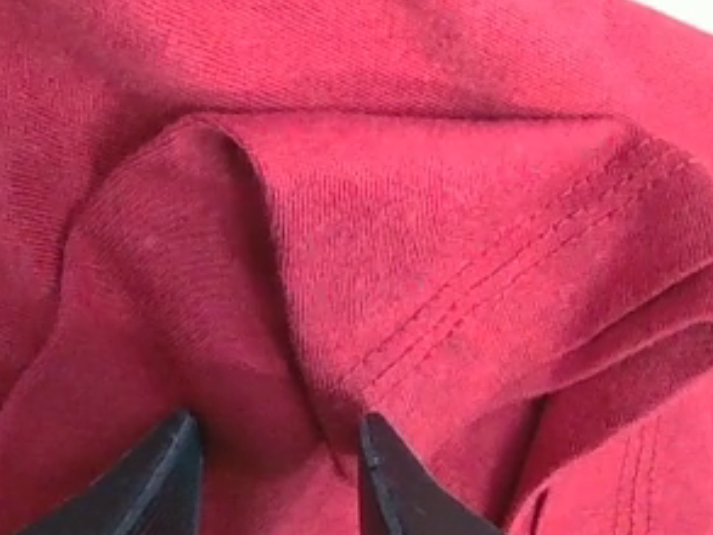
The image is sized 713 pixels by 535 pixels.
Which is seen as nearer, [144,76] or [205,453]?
[144,76]

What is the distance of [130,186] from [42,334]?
24 mm

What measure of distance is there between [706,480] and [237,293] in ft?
0.370

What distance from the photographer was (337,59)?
0.431ft

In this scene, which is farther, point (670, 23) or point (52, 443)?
point (670, 23)

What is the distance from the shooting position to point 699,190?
15.5 centimetres

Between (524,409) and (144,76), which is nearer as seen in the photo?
(144,76)

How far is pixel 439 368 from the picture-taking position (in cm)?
14.8

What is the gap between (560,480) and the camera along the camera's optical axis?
6.90 inches

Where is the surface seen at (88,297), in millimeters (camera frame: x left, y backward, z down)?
(35, -124, 4)

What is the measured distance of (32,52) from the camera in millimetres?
111

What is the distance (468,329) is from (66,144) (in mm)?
66

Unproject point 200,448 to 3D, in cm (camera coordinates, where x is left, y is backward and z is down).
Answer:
(2.4, -14.4, 2.8)

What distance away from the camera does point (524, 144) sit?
0.483 feet

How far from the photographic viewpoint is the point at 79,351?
126mm

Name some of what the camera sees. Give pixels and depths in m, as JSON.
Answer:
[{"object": "sleeve", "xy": [368, 266], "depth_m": 0.135}]

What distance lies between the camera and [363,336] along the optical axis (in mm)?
139

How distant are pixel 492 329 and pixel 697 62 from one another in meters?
0.061
